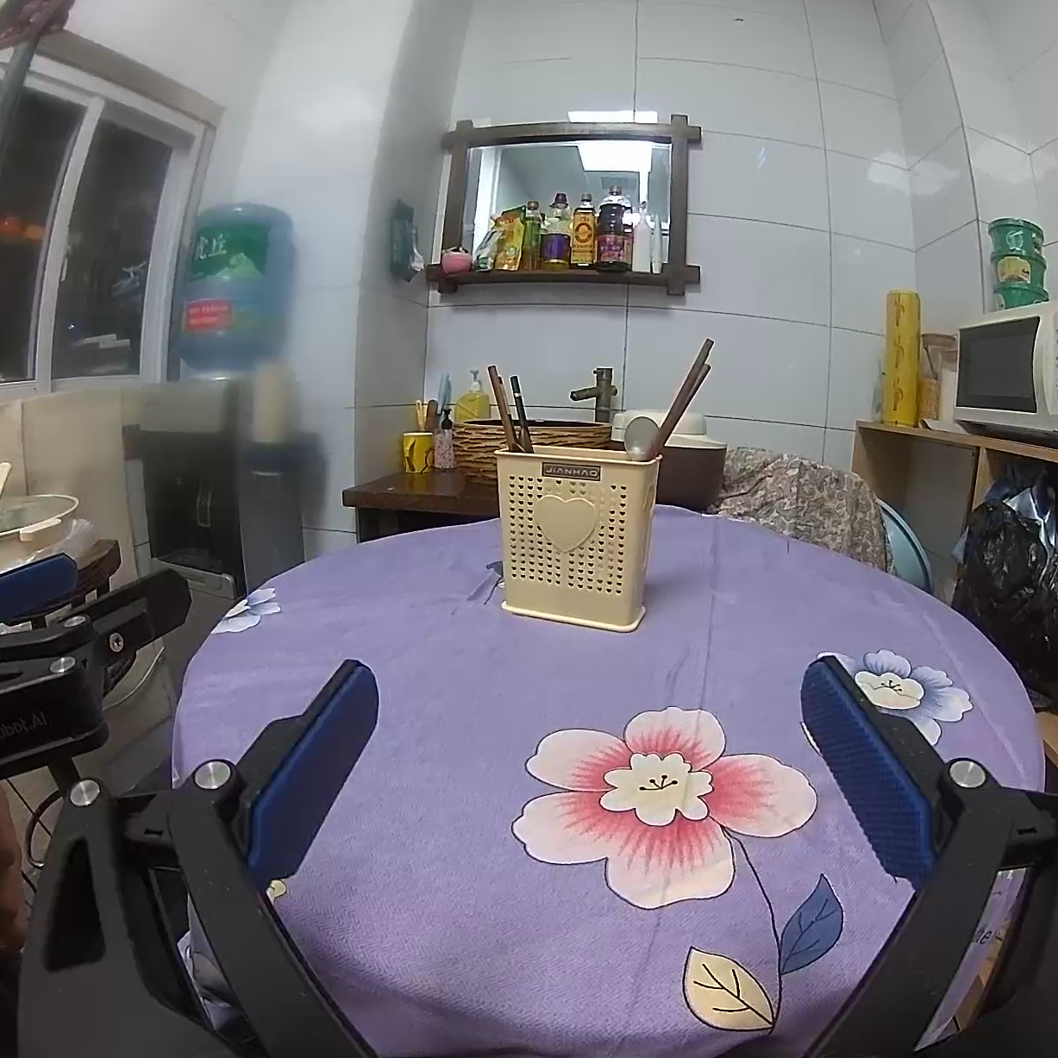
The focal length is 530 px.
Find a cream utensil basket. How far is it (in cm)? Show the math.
Pixel: (577, 509)
Edge pixels: (501, 529), (649, 544)
Apparent size = sqrt((649 - 501)^2 + (544 - 529)^2) = 149 px
Physical size ≈ 13.6 cm
Distance = focal length * physical size / apparent size = 530 * 13.6 / 149 = 48.4 cm
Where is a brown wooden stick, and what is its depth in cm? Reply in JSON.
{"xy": [672, 419], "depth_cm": 48.2}
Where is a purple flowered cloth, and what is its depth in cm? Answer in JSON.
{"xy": [586, 851], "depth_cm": 21.8}
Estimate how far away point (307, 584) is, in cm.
52.1
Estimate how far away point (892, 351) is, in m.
1.177
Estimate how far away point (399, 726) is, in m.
0.307
